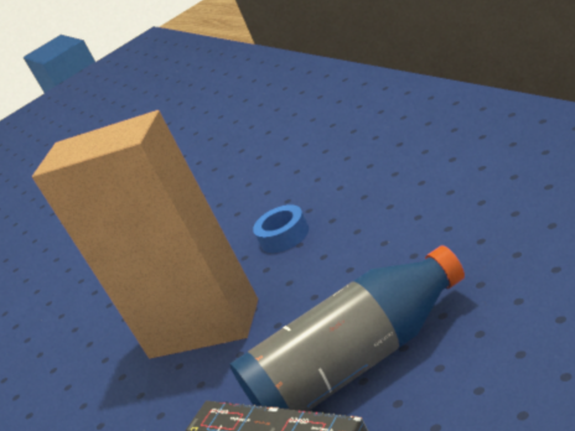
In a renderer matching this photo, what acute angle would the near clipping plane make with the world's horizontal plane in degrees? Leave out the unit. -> 62
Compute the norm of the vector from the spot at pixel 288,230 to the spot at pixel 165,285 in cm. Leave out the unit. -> 14.8
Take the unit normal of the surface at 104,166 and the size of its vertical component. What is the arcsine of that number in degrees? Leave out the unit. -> 0
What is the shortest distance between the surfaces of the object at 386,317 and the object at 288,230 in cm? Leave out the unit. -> 16.4
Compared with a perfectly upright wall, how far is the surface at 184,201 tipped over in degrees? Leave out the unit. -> 0
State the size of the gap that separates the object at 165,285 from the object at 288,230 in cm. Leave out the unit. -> 6.8
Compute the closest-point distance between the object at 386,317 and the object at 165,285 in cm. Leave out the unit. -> 8.0
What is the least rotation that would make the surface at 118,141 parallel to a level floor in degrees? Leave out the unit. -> 0
